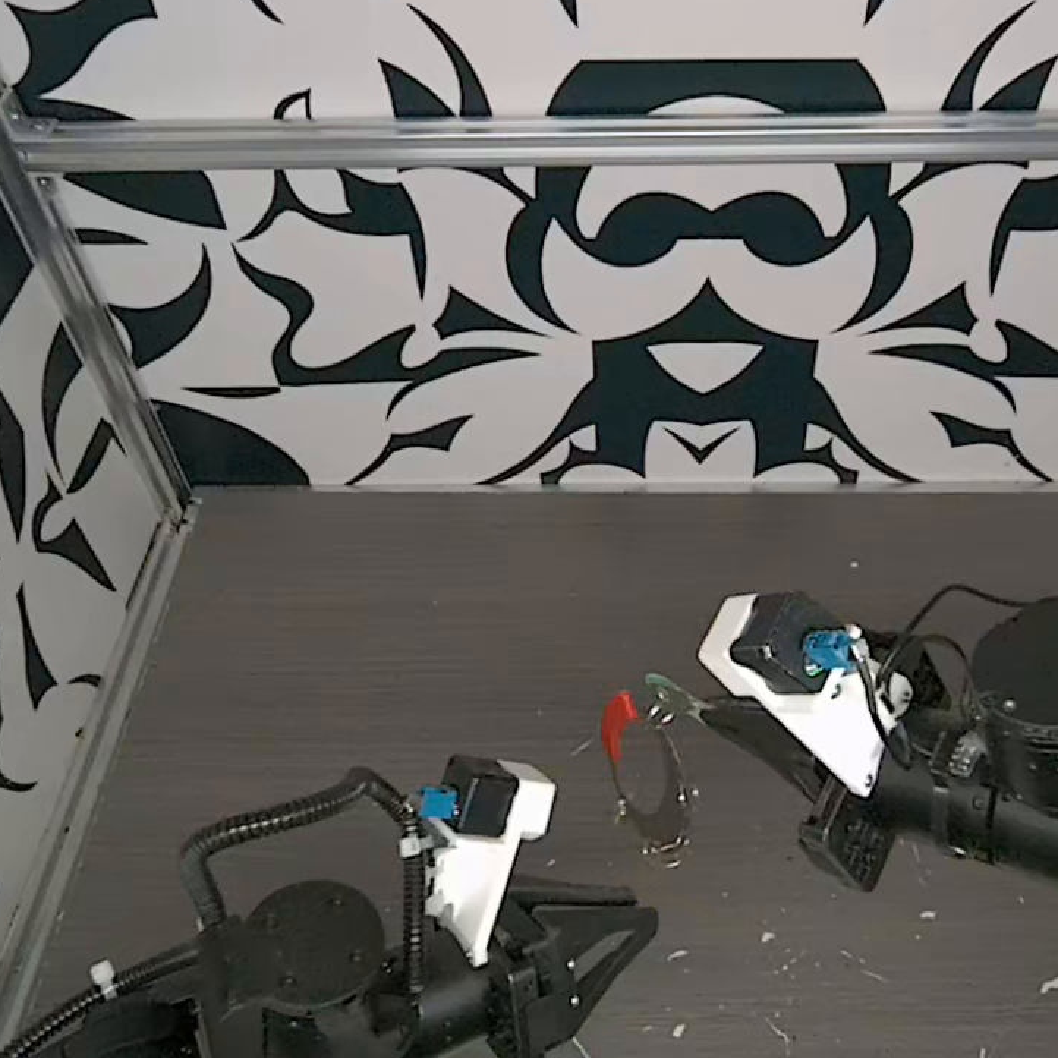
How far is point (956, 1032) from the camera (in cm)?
85.8
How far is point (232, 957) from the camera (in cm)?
43.4
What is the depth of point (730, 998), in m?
0.875
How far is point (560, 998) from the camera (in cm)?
54.8
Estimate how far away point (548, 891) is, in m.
0.581
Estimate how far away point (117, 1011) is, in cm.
47.9
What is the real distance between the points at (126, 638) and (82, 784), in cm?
18.1
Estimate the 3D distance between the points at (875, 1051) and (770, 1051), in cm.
8.0
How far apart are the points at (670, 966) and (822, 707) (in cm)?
54.7
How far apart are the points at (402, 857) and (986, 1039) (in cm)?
55.4
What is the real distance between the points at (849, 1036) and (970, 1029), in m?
0.094
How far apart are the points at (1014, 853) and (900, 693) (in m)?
0.080
